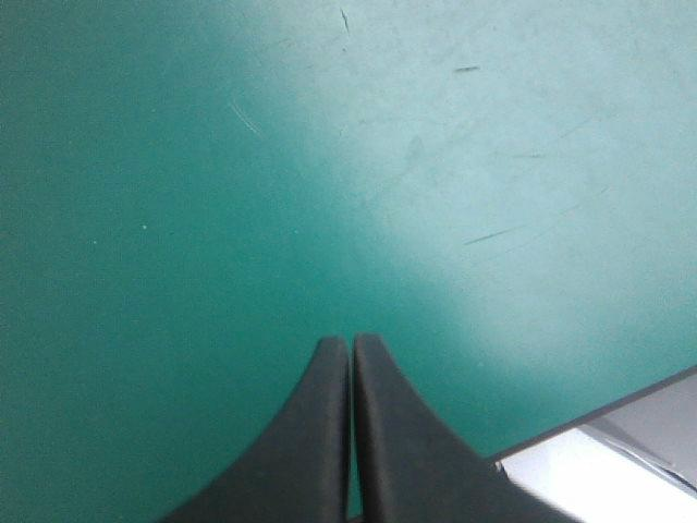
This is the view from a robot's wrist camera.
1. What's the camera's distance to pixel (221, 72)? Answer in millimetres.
211
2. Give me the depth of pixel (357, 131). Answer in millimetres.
202
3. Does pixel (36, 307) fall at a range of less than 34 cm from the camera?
Yes.
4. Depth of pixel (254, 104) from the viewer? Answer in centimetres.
20.8
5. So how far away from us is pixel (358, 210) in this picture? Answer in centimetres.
20.0
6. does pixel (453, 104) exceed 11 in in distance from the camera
No.
